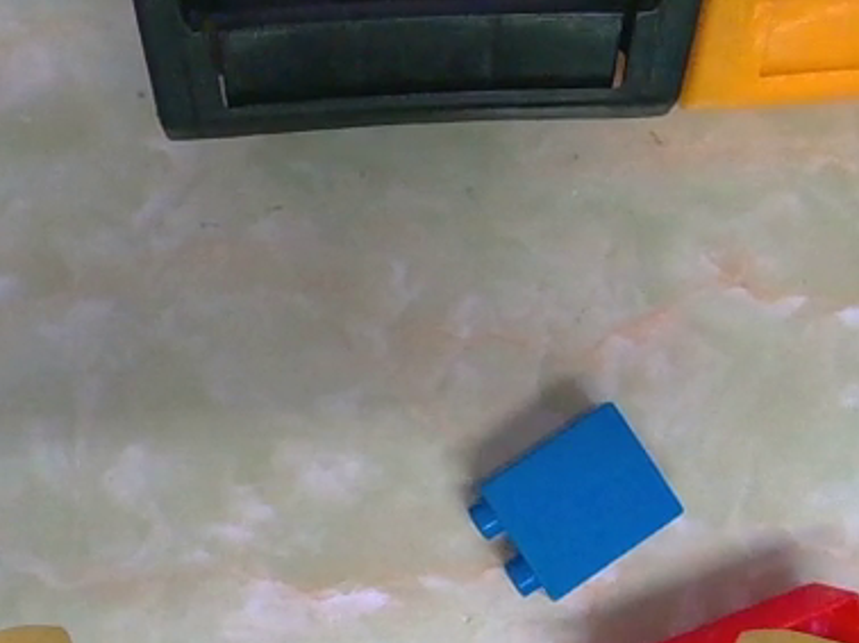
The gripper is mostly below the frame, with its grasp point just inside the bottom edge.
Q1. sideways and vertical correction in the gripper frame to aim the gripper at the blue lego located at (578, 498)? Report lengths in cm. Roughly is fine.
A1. Shift 4 cm to the right and 6 cm down.

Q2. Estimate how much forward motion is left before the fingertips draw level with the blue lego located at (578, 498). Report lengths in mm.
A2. 97 mm along the approach axis.

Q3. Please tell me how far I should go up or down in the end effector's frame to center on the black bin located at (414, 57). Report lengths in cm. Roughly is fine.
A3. The up/down move of the end effector in its own frame that lines it up with the black bin located at (414, 57) is 3 cm up.

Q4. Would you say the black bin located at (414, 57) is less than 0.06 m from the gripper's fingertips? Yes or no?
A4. No

